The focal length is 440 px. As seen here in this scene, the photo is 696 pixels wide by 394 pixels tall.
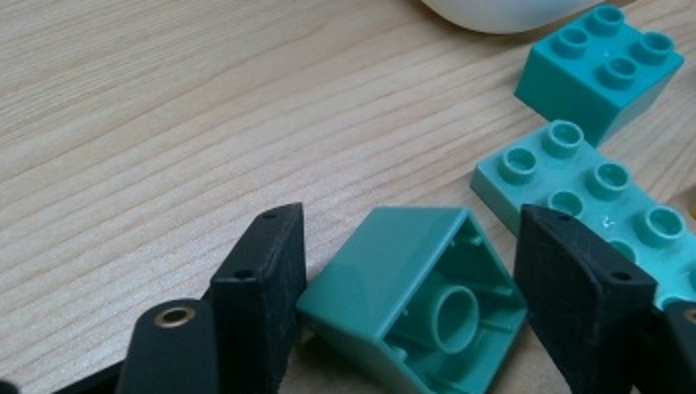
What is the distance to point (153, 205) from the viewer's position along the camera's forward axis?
12.4 cm

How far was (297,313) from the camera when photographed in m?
0.085

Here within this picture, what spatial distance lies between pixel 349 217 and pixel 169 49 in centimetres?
9.6

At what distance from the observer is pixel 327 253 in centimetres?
11.3

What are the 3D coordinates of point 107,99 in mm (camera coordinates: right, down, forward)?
(-79, -32, 147)

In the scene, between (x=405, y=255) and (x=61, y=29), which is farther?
(x=61, y=29)

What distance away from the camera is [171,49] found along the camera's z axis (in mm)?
160

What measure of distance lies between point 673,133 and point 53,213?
18.5 centimetres

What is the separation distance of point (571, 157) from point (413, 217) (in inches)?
2.26

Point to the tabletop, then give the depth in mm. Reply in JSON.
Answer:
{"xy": [125, 125], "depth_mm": 141}

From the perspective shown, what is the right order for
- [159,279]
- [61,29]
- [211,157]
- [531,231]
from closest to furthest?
[531,231] < [159,279] < [211,157] < [61,29]

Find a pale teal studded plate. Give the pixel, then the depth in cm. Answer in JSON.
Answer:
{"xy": [605, 209], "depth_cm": 10.6}

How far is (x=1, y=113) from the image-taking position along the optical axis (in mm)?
145

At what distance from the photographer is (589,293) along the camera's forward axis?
0.213 ft

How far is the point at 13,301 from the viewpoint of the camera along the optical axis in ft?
0.360

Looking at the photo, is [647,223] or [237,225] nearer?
[647,223]

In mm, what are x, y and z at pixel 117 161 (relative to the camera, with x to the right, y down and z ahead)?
(-69, -11, 133)

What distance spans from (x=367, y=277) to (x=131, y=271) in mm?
68

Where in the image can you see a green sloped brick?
(415, 309)

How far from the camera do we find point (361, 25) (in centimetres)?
16.4
